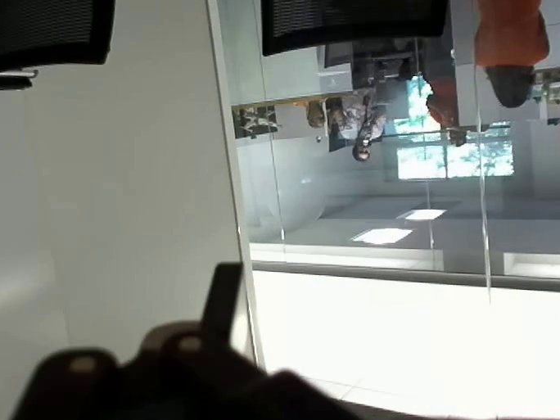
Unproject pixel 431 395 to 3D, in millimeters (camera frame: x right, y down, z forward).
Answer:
(997, 1227, 3930)

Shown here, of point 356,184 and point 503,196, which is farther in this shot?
point 356,184

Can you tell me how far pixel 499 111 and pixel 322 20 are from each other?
10.028 feet

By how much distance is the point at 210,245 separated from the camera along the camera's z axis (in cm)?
198.7

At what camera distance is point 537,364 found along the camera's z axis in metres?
3.73

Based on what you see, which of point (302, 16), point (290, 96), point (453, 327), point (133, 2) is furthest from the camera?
point (290, 96)

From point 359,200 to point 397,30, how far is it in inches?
127.83

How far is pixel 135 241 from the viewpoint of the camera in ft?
5.99

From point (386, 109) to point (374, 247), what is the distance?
1.03 metres

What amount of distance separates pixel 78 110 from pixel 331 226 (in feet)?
10.32

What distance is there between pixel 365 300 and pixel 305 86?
1.65m

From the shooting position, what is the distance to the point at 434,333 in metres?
4.03

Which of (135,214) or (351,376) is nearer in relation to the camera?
(135,214)

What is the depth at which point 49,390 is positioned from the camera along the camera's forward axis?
0.333 ft

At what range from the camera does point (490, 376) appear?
382.2 cm

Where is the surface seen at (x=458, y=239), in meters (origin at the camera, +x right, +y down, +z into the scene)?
(1.280, 0.212, 4.271)

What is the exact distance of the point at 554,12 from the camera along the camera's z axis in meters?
3.80

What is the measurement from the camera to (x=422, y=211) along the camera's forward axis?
4.38m

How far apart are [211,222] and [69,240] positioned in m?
0.47

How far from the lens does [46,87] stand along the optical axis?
1.65 meters

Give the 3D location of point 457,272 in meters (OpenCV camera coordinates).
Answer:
(1.263, 0.444, 4.250)

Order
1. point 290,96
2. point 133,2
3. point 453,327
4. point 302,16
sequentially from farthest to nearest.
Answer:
1. point 290,96
2. point 453,327
3. point 133,2
4. point 302,16

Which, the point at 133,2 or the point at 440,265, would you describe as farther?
the point at 440,265
